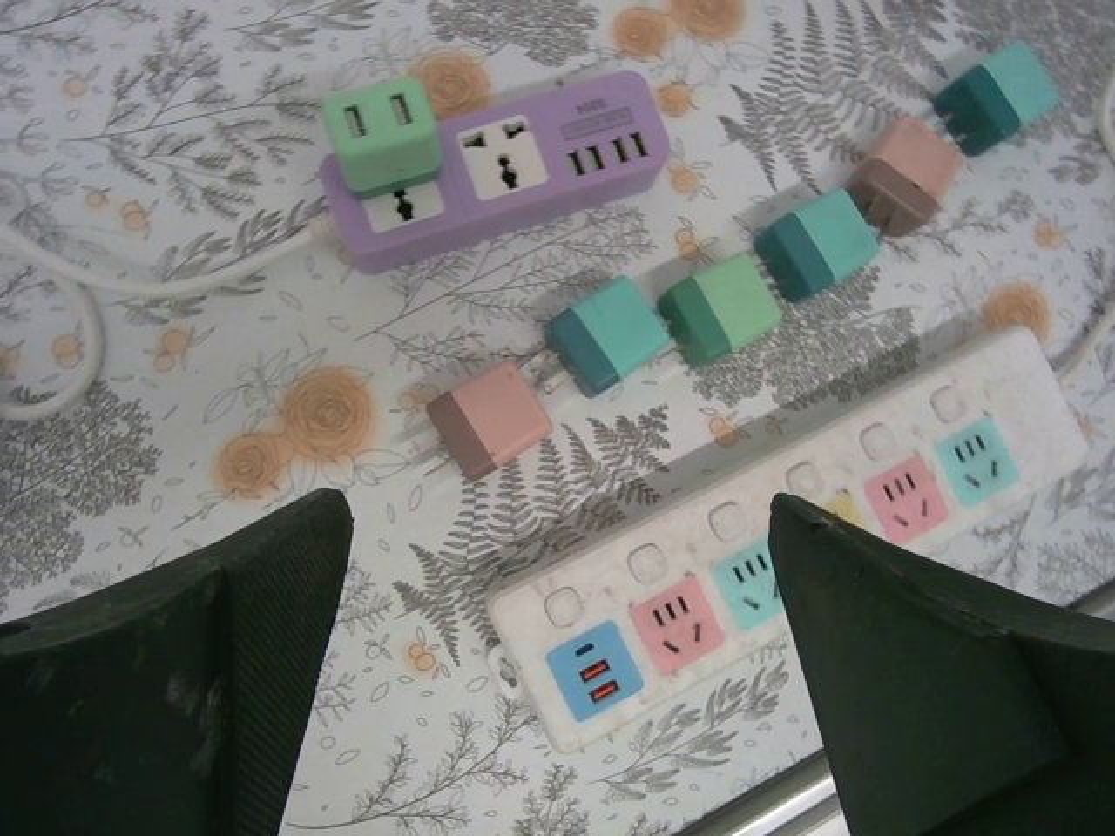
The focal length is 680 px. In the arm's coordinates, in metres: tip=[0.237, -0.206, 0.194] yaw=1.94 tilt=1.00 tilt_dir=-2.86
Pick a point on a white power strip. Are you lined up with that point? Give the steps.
White power strip: pixel (701, 561)
Where the gripper would land if lowered straight down: (509, 505)
Gap right in the image ~ 0.085 m
Gap up in the image ~ -0.025 m
Image right, in the arm's axes = (cos(yaw), sin(yaw)) = (cos(1.94), sin(1.94)) = (-0.361, 0.933)
Image up, in the arm's axes = (-sin(yaw), cos(yaw)) = (-0.933, -0.361)
Move = gap right * image right + gap up * image up = 0.085 * (-0.361, 0.933) + (-0.025) * (-0.933, -0.361) = (-0.007, 0.088) m
Target = tip + move = (0.237, -0.206) + (-0.007, 0.088) = (0.230, -0.118) m
Length of the move = sqrt((-0.007)**2 + 0.088**2) = 0.088 m
Lined up (within 0.02 m)? 0.088 >= 0.02, so no
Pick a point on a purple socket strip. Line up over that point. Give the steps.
Purple socket strip: pixel (523, 166)
Where the gripper would land if lowered straight down: (509, 505)
Gap right in the image ~ 0.003 m
Gap up in the image ~ 0.153 m
Image right, in the arm's axes = (cos(yaw), sin(yaw)) = (cos(1.94), sin(1.94)) = (-0.361, 0.933)
Image up, in the arm's axes = (-sin(yaw), cos(yaw)) = (-0.933, -0.361)
Move = gap right * image right + gap up * image up = 0.003 * (-0.361, 0.933) + 0.153 * (-0.933, -0.361) = (-0.144, -0.052) m
Target = tip + move = (0.237, -0.206) + (-0.144, -0.052) = (0.093, -0.258) m
Length of the move = sqrt((-0.144)**2 + (-0.052)**2) = 0.153 m
Lined up already (within 0.02 m)? 0.153 >= 0.02, so no
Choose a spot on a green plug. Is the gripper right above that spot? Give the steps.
Green plug: pixel (378, 134)
Where the gripper would land if lowered straight down: (509, 505)
Gap right in the image ~ -0.056 m
Gap up in the image ~ 0.140 m
Image right, in the arm's axes = (cos(yaw), sin(yaw)) = (cos(1.94), sin(1.94)) = (-0.361, 0.933)
Image up, in the arm's axes = (-sin(yaw), cos(yaw)) = (-0.933, -0.361)
Move = gap right * image right + gap up * image up = -0.056 * (-0.361, 0.933) + 0.140 * (-0.933, -0.361) = (-0.110, -0.103) m
Target = tip + move = (0.237, -0.206) + (-0.110, -0.103) = (0.127, -0.309) m
Length of the move = sqrt((-0.110)**2 + (-0.103)**2) = 0.151 m
Lined up (within 0.02 m)? 0.151 >= 0.02, so no
